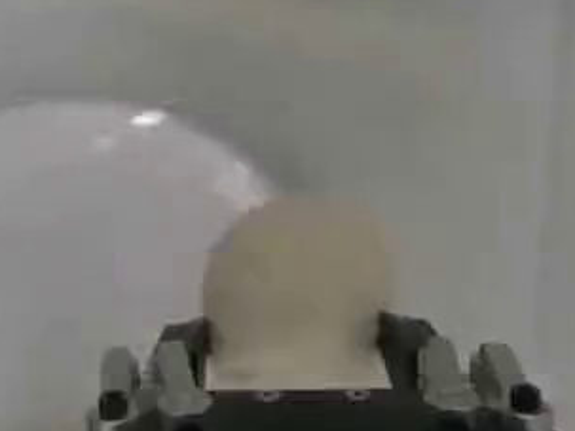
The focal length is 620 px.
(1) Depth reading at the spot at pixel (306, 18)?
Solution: Approx. 42.1cm
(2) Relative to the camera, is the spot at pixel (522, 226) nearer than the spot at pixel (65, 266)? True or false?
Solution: False
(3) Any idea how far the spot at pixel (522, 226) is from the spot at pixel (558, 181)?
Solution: Approx. 5.1cm
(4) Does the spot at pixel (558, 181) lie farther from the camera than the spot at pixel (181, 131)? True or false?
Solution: True
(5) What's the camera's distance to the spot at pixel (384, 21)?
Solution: Approx. 44.3cm
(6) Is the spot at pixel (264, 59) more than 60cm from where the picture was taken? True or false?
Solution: False
